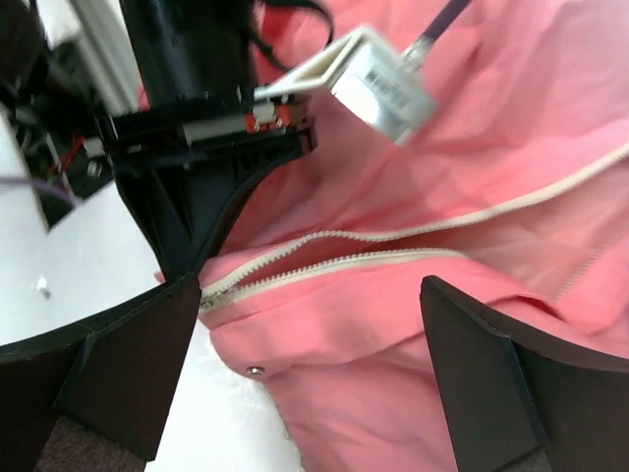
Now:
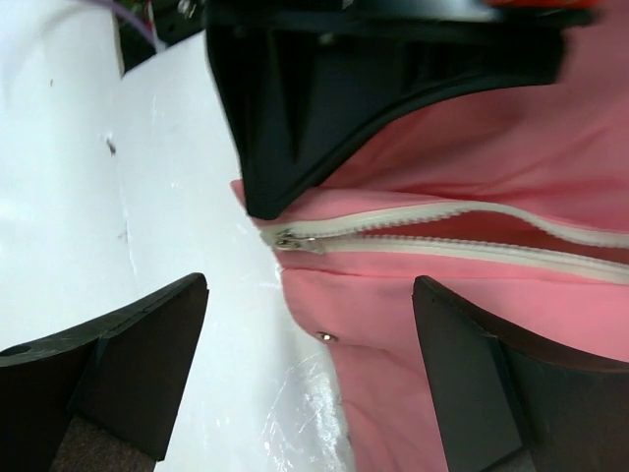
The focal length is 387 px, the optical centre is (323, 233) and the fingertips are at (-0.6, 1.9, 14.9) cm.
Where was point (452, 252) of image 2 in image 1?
[309, 274]
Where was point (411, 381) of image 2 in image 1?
[328, 383]
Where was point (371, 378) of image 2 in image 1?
[299, 395]
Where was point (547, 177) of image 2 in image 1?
[361, 207]
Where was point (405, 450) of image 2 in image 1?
[344, 447]
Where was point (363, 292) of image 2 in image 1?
[266, 323]
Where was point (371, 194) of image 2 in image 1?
[249, 250]
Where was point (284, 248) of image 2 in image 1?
[204, 309]
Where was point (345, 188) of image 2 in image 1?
[232, 252]
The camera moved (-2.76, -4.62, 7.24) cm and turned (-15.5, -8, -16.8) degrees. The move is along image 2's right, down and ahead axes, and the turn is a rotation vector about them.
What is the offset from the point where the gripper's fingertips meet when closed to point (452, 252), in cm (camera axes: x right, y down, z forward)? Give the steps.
Match in image 1: (309, 274)
Lens distortion: small
With the camera's turn undone = (309, 274) rotated by (15.5, 8, 16.8) degrees = (367, 172)
Disparity in x = 367 - 452 = -85 px
Pixels from centre = 367 - 323 = 44 px
Depth = (focal length · move right - pixels from centre · move ahead) / disparity = (387 · (-2.76) - 44 · 7.24) / (-85) = (-1068.12 - 318.56) / (-85) = -1386.68 / (-85) = 16.3 cm
Right of the camera = (x - centre x) · depth / focal length = (452 - 323) · 16.3 / 387 = 5.4 cm
Down from the camera = (y - centre y) · depth / focal length = (252 - 233) · 16.3 / 387 = 0.8 cm
Offset = (right, down, depth) - fingertips = (5.4, 0.8, 16.3) - (-0.6, 1.9, 14.9) = (6.0, -1.1, 1.4) cm
Between the fingers? no
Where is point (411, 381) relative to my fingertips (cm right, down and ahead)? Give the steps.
Match in image 1: (328, 383)
Lens distortion: small
With the camera's turn undone = (328, 383) rotated by (15.5, 8, 16.8) degrees = (353, 276)
Disparity in y = 276 - 381 = -105 px
Pixels from centre = 276 - 233 = 43 px
Depth = (focal length · move down - pixels from centre · move ahead) / disparity = (387 · (-4.62) - 43 · 7.24) / (-105) = (-1787.94 - 311.32) / (-105) = -2099.26 / (-105) = 20.0 cm
Right of the camera = (x - centre x) · depth / focal length = (411 - 323) · 20.0 / 387 = 4.5 cm
Down from the camera = (y - centre y) · depth / focal length = (381 - 233) · 20.0 / 387 = 7.6 cm
Offset = (right, down, depth) - fingertips = (4.5, 7.6, 20.0) - (-0.6, 1.9, 14.9) = (5.1, 5.7, 5.1) cm
Between the fingers? no
